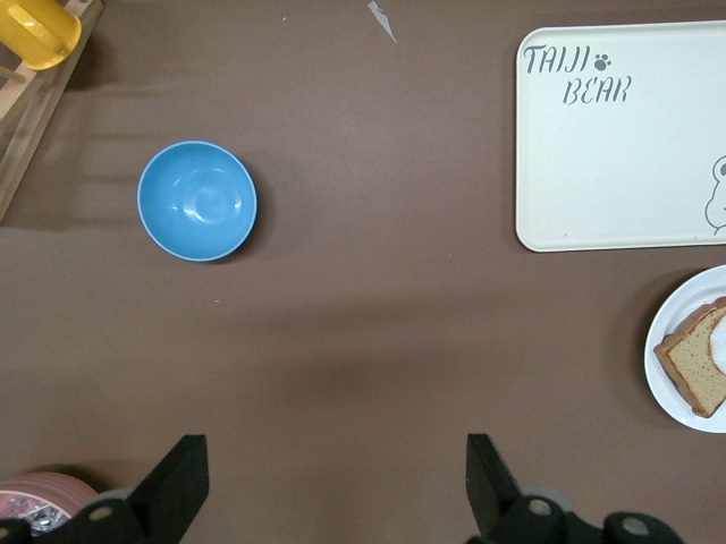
Q: Checking: how far is the point at (27, 297) from my camera right now? Use a full sentence.
A: From the lens, the point at (27, 297) is about 55.5 centimeters away.
Q: What distance separates the point at (594, 490) from the camera? Use a full sentence.
A: As far as I can tell, the point at (594, 490) is 60.0 centimeters from the camera.
Q: Along the viewing direction, how far away is the point at (185, 461)? Use a full sentence.
A: Measured from the camera, the point at (185, 461) is 13.2 centimeters away.
Q: What's the z-distance of the point at (127, 366) from the camera? Use a full sentence.
A: Relative to the camera, the point at (127, 366) sits at a depth of 56.9 centimeters.
Q: 40 centimeters: is the point at (59, 391) farther than that from the camera? (yes/no)
A: Yes
Q: What's the camera's distance to the point at (44, 143)? Use a full sentence.
A: The distance between the lens and the point at (44, 143) is 53.0 centimeters.
